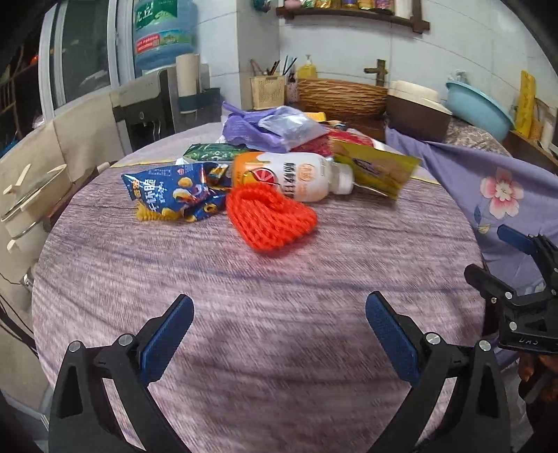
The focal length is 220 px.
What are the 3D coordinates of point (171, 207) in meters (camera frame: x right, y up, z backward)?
(-0.119, 0.029, -0.211)

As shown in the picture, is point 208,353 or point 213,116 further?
point 213,116

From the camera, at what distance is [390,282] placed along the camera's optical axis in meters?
0.177

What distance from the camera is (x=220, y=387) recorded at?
113 millimetres

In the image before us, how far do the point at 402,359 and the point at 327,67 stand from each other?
3.974 ft

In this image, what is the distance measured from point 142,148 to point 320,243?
55.6cm

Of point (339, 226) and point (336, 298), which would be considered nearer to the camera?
point (336, 298)

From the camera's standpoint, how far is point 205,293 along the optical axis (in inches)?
6.71

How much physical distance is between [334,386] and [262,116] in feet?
0.890

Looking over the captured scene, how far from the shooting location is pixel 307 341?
5.57 inches

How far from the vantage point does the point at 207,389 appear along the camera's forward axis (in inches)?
4.37

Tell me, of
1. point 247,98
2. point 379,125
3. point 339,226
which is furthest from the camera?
point 247,98

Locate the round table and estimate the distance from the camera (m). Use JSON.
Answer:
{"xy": [265, 314], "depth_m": 0.159}

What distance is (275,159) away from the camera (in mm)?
229

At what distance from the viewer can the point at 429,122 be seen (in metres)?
0.477

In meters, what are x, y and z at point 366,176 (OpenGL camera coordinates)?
(0.110, 0.074, -0.253)

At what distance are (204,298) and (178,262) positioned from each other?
5.4cm

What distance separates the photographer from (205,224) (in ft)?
0.778
